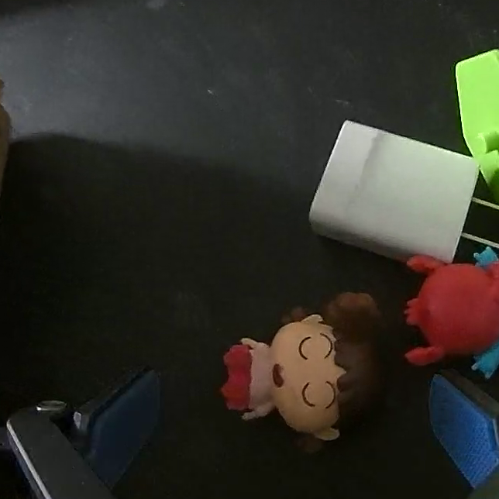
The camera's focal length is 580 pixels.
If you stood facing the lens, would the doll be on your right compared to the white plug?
Yes.
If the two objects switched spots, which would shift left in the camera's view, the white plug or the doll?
The white plug.
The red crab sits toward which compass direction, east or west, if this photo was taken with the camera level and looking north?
East.
